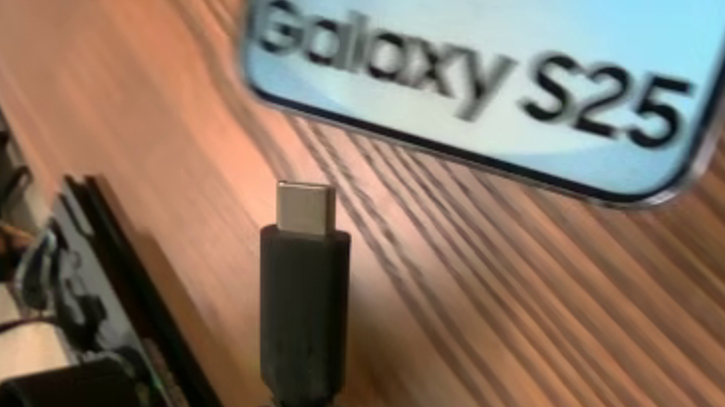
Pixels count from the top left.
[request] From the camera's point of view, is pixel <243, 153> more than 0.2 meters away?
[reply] yes
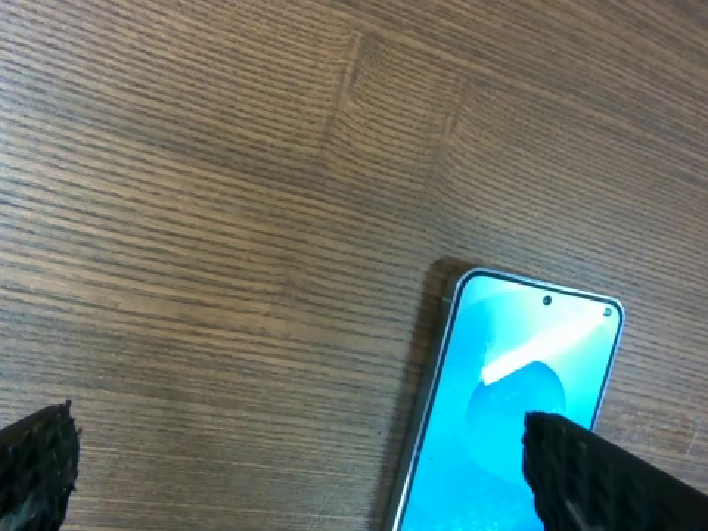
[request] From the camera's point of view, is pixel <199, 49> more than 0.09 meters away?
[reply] yes
